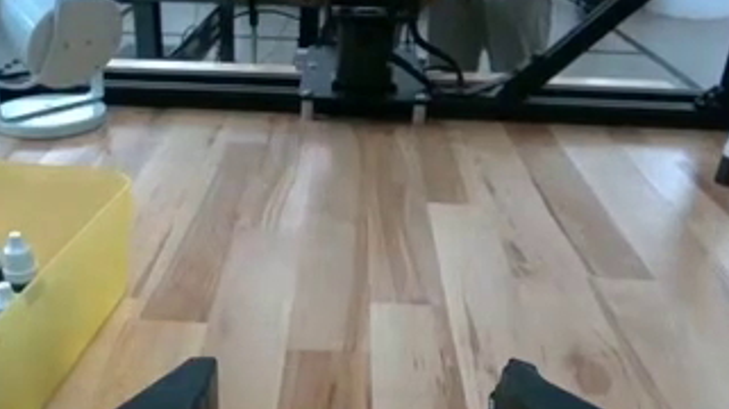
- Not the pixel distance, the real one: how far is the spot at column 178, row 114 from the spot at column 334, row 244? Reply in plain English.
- The segment joining the spot at column 178, row 114 and the spot at column 334, row 244 has a length of 31.5 cm.
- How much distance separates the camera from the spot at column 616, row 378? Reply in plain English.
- The spot at column 616, row 378 lies at roughly 36.5 cm from the camera.
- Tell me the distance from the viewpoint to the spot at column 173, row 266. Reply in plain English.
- From the look of it, the spot at column 173, row 266 is 44.3 cm from the camera.
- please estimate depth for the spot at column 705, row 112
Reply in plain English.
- The spot at column 705, row 112 appears at a camera distance of 76.5 cm.
